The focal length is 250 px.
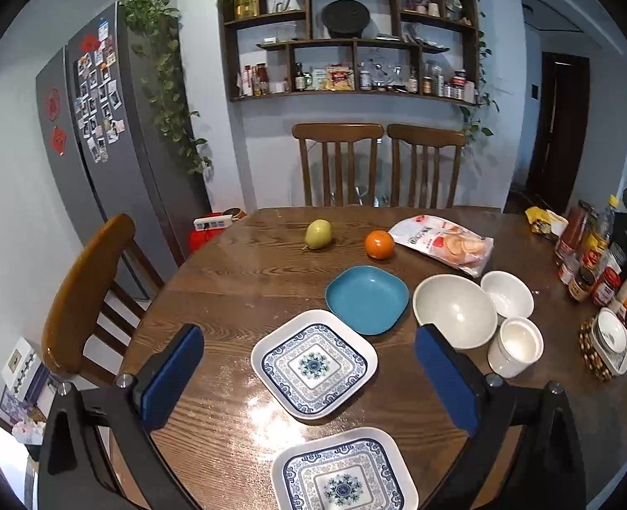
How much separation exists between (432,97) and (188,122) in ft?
4.178

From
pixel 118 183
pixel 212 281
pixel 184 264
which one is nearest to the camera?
pixel 212 281

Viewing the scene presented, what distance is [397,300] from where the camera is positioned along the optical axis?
40.5 cm

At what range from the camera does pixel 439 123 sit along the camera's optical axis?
1.167 metres

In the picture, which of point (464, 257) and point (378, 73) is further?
point (378, 73)

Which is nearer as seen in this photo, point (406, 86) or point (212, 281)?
point (212, 281)

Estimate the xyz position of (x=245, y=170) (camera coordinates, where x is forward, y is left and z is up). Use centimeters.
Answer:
(141.3, 40.5, 50.1)

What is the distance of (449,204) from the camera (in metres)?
1.243

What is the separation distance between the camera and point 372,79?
101.4 cm

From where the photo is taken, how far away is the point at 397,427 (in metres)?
0.253

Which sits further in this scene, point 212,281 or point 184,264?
point 184,264

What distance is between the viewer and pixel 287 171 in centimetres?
147.6

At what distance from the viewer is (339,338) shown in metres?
0.367

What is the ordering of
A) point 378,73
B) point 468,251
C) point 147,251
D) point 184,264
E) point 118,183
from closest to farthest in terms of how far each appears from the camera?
point 468,251 < point 184,264 < point 118,183 < point 378,73 < point 147,251

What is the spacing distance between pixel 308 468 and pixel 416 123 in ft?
4.925

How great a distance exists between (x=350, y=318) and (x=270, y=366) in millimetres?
147

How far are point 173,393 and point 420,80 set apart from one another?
1.348 metres

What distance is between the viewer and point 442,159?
1279mm

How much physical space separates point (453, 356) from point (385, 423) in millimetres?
256

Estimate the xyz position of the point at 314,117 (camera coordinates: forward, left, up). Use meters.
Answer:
(1.251, -0.007, 0.754)

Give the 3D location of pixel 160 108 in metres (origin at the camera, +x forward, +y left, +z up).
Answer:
(0.893, 0.727, 0.692)

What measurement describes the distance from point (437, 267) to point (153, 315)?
1.906 feet

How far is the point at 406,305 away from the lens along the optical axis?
413mm
